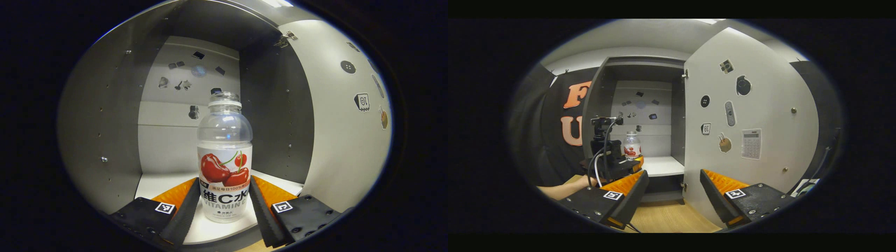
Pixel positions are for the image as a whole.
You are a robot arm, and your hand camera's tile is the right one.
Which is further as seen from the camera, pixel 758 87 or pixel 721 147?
pixel 721 147

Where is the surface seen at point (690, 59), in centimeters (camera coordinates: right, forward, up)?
(6.9, 34.3, 29.9)

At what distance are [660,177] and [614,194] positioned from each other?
0.708 meters

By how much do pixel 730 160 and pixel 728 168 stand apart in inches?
0.81

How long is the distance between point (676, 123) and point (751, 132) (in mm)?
443

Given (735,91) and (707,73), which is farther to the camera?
(707,73)

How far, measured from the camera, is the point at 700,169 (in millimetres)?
303

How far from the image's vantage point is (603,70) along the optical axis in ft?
1.164

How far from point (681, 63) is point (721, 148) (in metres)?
0.508

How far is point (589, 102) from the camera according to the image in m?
0.298

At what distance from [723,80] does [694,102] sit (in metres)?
0.145

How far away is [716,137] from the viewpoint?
23.6cm

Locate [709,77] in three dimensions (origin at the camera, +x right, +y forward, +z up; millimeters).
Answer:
(94, 249, 150)

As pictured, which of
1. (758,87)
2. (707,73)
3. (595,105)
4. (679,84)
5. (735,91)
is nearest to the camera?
(758,87)

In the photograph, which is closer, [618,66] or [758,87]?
[758,87]

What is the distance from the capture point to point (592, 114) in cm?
33.9

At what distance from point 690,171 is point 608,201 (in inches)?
13.83

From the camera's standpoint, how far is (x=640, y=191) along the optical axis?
4.02 inches

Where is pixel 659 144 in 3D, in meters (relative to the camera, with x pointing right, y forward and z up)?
(-0.086, 0.696, -0.115)

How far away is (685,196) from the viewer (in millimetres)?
420

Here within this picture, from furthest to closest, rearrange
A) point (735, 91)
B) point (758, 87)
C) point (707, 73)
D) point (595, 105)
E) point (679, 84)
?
point (679, 84) > point (595, 105) > point (707, 73) > point (735, 91) > point (758, 87)

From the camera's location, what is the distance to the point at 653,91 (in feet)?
2.302

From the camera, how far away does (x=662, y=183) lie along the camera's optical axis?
2.003 feet
